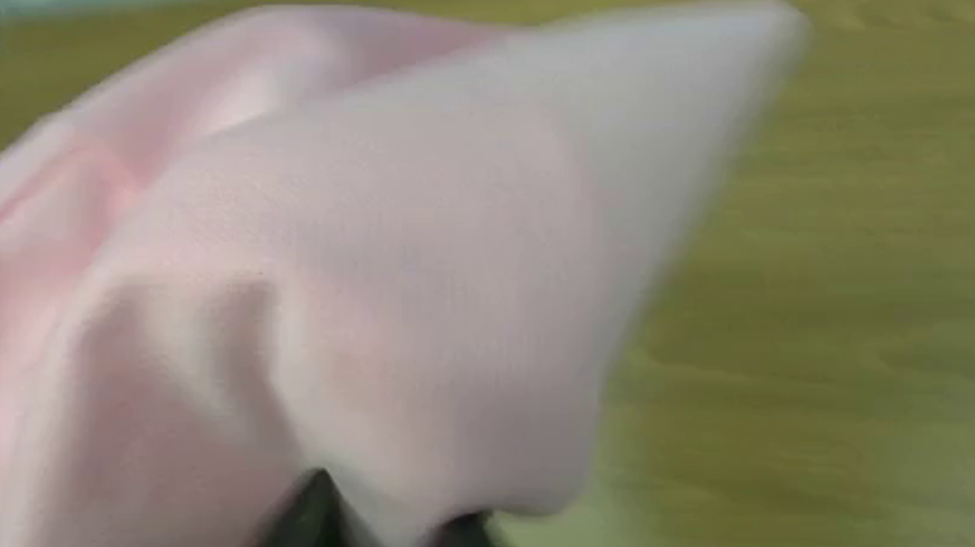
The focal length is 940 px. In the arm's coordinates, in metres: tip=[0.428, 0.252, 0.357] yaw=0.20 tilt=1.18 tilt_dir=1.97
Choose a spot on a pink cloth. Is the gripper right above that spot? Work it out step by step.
Pink cloth: at (354, 242)
Spot straight below the gripper: (384, 489)
Gap right in the image ≈ 0.010 m (as if seen from straight overhead; perspective puts the point's pixel left of the landing spot)
Gap up in the image ≈ 0.030 m
Image right, in the arm's axes = (cos(yaw), sin(yaw)) = (cos(0.20), sin(0.20)) = (0.980, 0.199)
Image up, in the arm's axes = (-sin(yaw), cos(yaw)) = (-0.199, 0.980)
Move = gap right · image right + gap up · image up = 0.010 · (0.980, 0.199) + 0.030 · (-0.199, 0.980) = (0.004, 0.031) m
New position = tip + move = (0.428, 0.252) + (0.004, 0.031) = (0.432, 0.283) m
Distance to move = √(0.004² + 0.031²) = 0.031 m
Lined up (within 0.02 m)? 0.031 ≥ 0.02, so no
